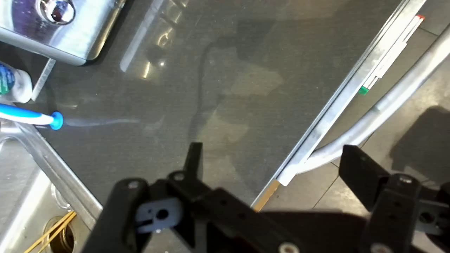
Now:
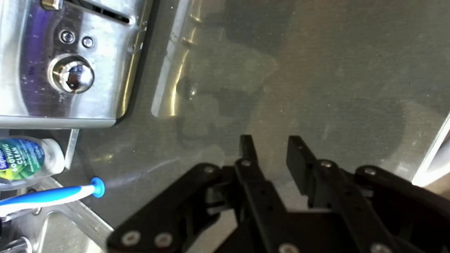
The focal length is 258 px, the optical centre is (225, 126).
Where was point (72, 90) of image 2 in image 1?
[54, 21]
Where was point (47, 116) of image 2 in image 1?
[27, 36]
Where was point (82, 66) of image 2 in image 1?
[67, 4]
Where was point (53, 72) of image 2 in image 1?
[41, 1]
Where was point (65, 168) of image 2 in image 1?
[31, 99]
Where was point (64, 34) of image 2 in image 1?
out of view
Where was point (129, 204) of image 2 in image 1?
[80, 139]
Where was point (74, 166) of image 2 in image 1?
[39, 101]
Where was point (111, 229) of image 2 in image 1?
[60, 160]
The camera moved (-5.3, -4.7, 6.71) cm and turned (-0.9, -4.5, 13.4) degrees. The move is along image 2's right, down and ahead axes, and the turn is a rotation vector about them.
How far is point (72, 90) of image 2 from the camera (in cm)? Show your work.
In image 1: (54, 21)
Lens distortion: small
With the camera's turn undone = (54, 21) rotated by (0.9, 4.5, -13.4) degrees = (62, 60)
Shift in y = 60 − 90 = -30 px
Pixels from centre = 60 − 126 = -66 px
Depth = (focal length × move down − pixels from centre × move ahead) / shift = (258 × (-4.7) − (-66) × 6.71) / (-30) = (-1212.6 − (-442.86)) / (-30) = -769.74 / (-30) = 25.7 cm
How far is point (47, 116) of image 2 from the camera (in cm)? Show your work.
In image 1: (27, 36)
Lens distortion: small
With the camera's turn undone = (27, 36) rotated by (0.9, 4.5, -13.4) degrees = (42, 80)
Shift in y = 80 − 116 = -36 px
Pixels from centre = 80 − 126 = -46 px
Depth = (focal length × move down − pixels from centre × move ahead) / shift = (258 × (-4.7) − (-46) × 6.71) / (-36) = (-1212.6 − (-308.66)) / (-36) = -903.94 / (-36) = 25.1 cm
